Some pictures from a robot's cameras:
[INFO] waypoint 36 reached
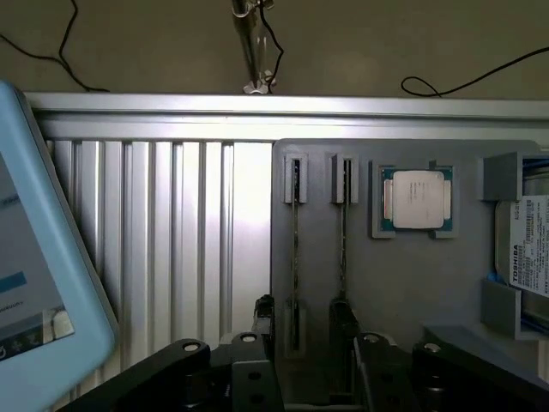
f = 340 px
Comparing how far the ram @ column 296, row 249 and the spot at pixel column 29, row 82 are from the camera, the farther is the spot at pixel column 29, row 82.
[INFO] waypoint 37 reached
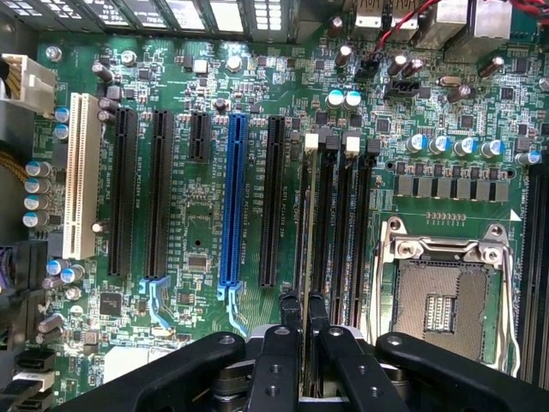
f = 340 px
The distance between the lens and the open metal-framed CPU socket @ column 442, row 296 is 18.3 cm.
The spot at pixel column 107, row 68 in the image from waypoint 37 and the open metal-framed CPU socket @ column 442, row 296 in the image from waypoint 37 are 22.3 cm apart.
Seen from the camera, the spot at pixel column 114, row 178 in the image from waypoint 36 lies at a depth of 26.4 cm.
